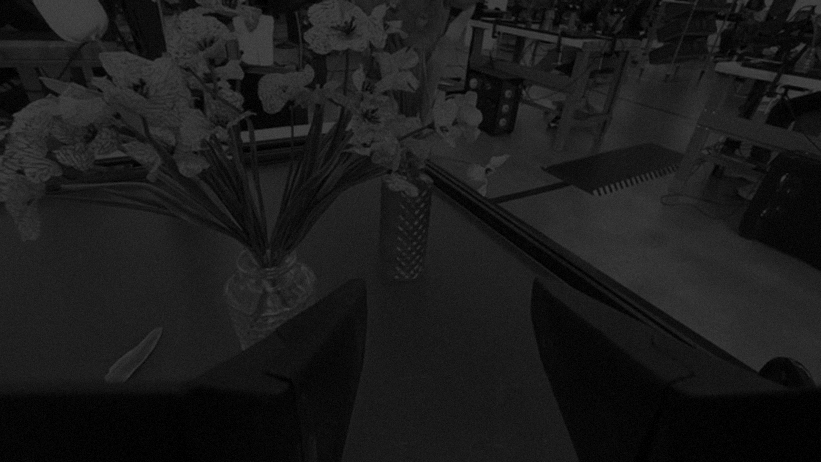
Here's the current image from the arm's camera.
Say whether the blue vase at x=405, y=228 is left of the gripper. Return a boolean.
true
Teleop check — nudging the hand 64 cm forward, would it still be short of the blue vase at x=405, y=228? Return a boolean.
false
